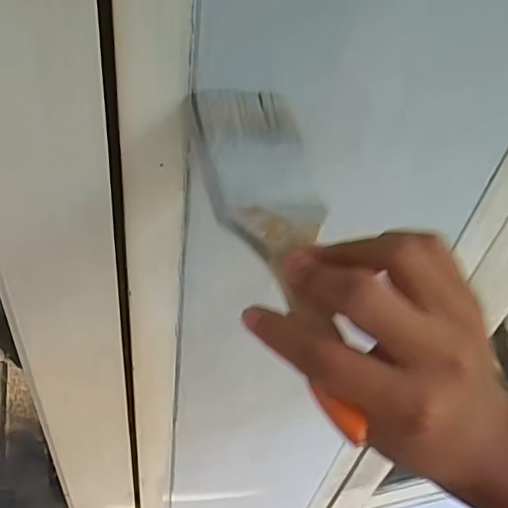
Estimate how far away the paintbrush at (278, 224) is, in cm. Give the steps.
Edge pixels: (233, 89), (356, 446)
Real size parallel to the image plane ≈ 19.1 cm
Size in the image = √((356 − 233)² + (446 − 89)²) = 378 px
Focal length ≈ 580 px
Depth = focal length × real size ÷ size in the image = 580 × 19.1 ÷ 378 = 29.3 cm
